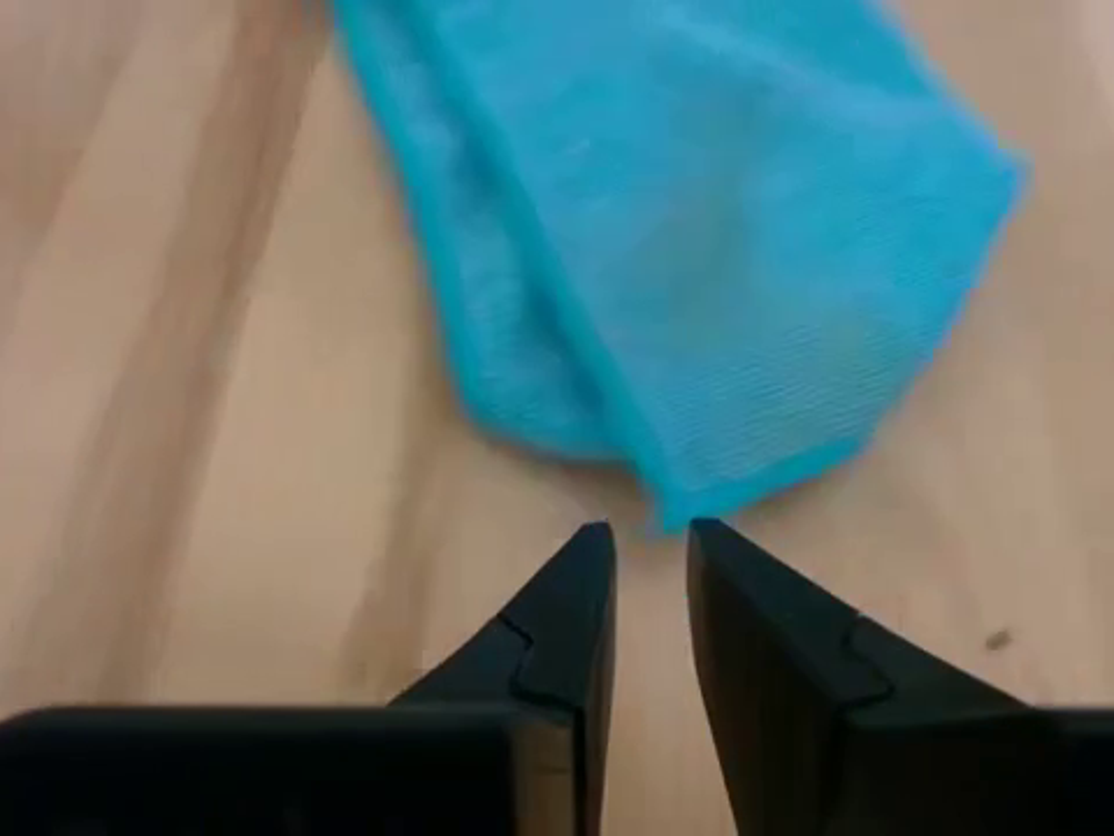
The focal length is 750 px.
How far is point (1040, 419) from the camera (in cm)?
17.8
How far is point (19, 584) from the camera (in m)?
0.14
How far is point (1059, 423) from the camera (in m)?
0.18
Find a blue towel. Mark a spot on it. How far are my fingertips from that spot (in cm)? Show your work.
Where the fingertips would meet: pixel (647, 551), depth ~ 10.9 cm
Blue towel: pixel (713, 189), depth ~ 18.0 cm
Ahead = object depth - fingertip depth = 18.0 - 10.9 = 7.1 cm
Right of the fingertips ~ 2.3 cm
Down from the fingertips ~ -7.5 cm
Total distance = sqrt(ahead**2 + right**2 + down**2) = sqrt(7.1**2 + 2.3**2 + (-7.5)**2) = 10.6 cm
